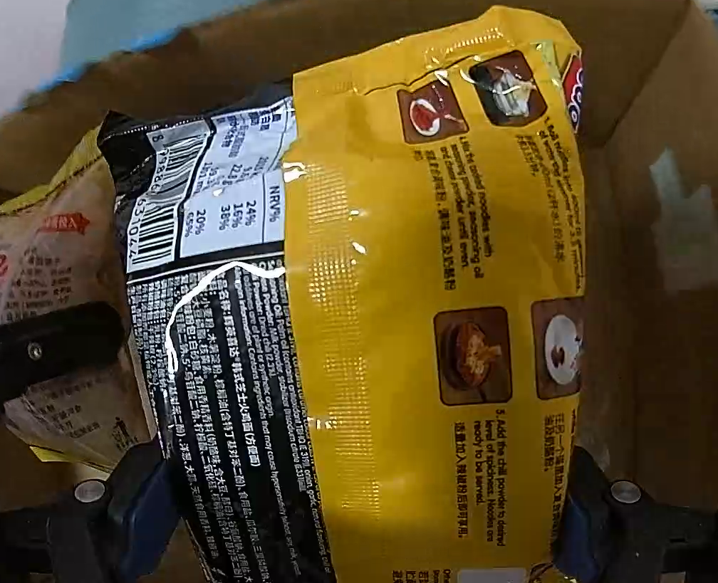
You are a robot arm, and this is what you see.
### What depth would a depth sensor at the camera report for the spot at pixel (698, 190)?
By my estimate, the spot at pixel (698, 190) is 4.1 inches from the camera.

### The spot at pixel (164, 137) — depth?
Seen from the camera, the spot at pixel (164, 137) lies at a depth of 3.8 inches.

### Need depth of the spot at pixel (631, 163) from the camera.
The spot at pixel (631, 163) has a depth from the camera of 5.8 inches.

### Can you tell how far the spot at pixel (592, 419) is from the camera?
From the viewpoint of this photo, the spot at pixel (592, 419) is 6.4 inches away.

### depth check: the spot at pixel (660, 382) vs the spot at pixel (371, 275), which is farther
Depth comparison of the spot at pixel (660, 382) and the spot at pixel (371, 275): the farther is the spot at pixel (660, 382).

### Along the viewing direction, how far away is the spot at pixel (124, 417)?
Looking through the camera, the spot at pixel (124, 417) is about 5.7 inches away.

